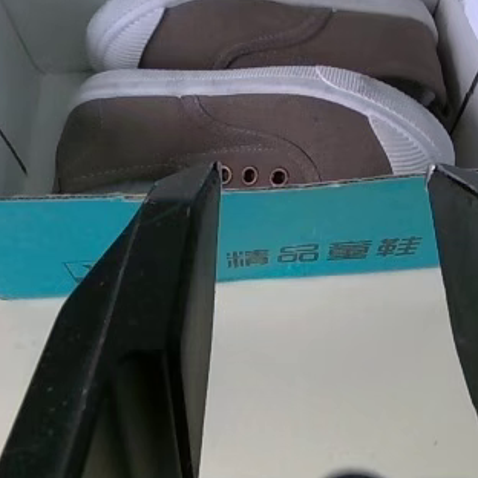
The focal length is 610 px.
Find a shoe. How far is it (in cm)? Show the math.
Location: (281, 126)
Endpoints: (63, 132), (437, 121)
Size in the image = sqrt((437 - 63)**2 + (132 - 121)**2) = 374 px
True size ~ 14.6 cm
Depth = focal length * true size / size in the image = 610 * 14.6 / 374 = 23.8 cm
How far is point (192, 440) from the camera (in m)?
0.07
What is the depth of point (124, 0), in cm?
25.5
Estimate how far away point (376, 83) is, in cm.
22.7
